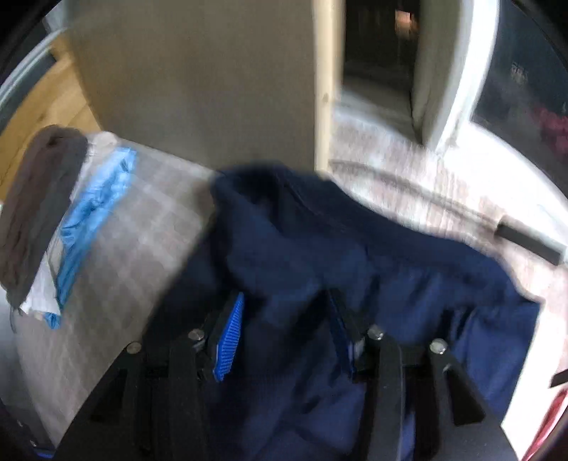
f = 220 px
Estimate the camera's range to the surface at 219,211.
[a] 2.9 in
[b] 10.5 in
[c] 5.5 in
c
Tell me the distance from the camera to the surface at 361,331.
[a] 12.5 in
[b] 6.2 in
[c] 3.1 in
c
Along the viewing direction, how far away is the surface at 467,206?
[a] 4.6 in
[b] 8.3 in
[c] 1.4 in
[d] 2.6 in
a
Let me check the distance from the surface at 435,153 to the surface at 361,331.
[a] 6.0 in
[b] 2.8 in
a
